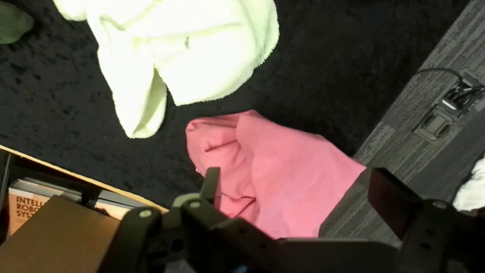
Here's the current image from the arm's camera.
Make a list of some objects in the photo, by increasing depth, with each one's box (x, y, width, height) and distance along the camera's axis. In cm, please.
white towel: [53, 0, 226, 138]; 23.6 cm
green cloth: [0, 1, 33, 43]; 26.0 cm
pink cloth: [186, 110, 179, 128]; 29.0 cm
brown cardboard box: [0, 196, 119, 77]; 71.9 cm
book: [8, 177, 138, 59]; 82.8 cm
floor power outlet: [413, 73, 72, 71]; 125.5 cm

